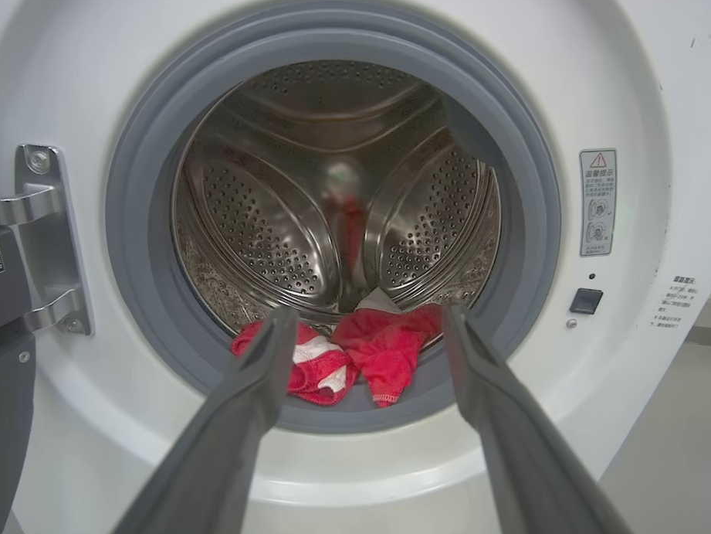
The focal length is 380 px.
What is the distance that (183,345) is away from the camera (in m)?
0.296

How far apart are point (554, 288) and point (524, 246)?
0.048m

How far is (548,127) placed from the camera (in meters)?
0.231

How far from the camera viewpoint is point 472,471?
34.9 centimetres

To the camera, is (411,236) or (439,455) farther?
(411,236)

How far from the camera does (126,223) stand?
9.80 inches

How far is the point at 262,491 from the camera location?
1.153ft

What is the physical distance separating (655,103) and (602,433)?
0.923 ft

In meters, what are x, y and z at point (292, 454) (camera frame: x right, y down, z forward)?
(-0.057, 0.171, 0.349)

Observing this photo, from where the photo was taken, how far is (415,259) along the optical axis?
1.949 ft

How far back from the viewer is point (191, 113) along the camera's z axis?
220 mm

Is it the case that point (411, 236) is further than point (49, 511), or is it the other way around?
point (411, 236)

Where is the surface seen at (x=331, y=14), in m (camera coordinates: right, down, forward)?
(-0.013, -0.138, 0.197)

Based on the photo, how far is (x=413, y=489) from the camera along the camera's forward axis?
14.15 inches

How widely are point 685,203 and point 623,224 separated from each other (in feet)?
0.129

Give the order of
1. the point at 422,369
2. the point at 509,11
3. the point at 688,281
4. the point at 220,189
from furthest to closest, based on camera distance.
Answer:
1. the point at 220,189
2. the point at 422,369
3. the point at 688,281
4. the point at 509,11

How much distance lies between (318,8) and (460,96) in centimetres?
9.5

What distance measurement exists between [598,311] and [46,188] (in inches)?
15.83

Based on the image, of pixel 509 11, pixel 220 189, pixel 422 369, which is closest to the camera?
pixel 509 11

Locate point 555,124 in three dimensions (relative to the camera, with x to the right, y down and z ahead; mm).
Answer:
(128, -91, 230)

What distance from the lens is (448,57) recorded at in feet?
0.684

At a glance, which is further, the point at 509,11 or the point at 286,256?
the point at 286,256

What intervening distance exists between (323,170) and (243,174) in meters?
0.118
